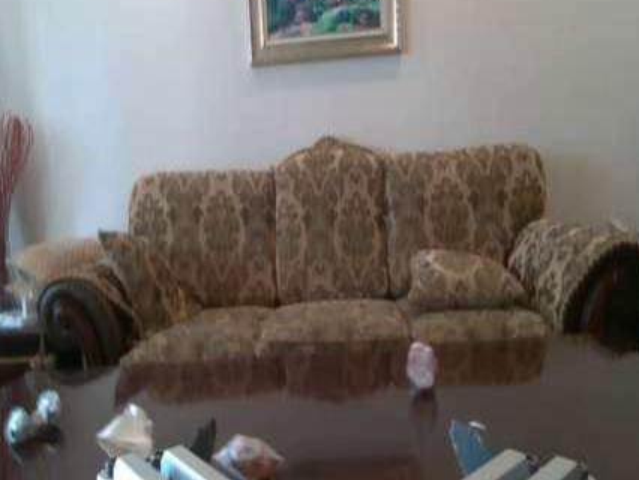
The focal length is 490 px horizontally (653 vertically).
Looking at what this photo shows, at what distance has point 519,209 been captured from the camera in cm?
229.3

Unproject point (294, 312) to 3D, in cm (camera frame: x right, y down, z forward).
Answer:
(-10.5, 23.2, 205.8)

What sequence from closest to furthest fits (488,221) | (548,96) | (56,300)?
(56,300) < (488,221) < (548,96)

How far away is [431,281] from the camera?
1.948m

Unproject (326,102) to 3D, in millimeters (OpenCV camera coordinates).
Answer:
(35, -548, 2639)

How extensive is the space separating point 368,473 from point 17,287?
7.210 ft

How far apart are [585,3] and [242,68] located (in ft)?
5.846

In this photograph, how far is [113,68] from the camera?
8.759 feet

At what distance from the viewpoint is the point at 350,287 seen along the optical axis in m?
2.305

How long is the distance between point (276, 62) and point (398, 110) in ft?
2.211

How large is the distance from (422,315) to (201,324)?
87.4 centimetres

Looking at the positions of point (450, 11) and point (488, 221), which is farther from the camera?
point (450, 11)

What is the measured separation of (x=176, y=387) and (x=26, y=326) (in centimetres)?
107.7

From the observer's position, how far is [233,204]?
2.388 meters

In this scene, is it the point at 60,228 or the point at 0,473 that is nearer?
the point at 0,473

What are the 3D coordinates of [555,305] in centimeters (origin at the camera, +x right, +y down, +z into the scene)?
(84.2, 17.5, 175.0)

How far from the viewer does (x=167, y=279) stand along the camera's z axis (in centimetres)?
210.7

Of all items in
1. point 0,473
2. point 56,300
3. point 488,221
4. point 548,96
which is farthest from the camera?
point 548,96

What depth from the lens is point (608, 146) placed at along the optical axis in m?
2.580

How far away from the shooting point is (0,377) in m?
1.922

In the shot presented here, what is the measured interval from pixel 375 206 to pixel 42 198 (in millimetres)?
1874

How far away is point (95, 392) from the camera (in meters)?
1.215

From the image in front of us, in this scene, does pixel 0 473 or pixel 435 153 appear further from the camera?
pixel 435 153
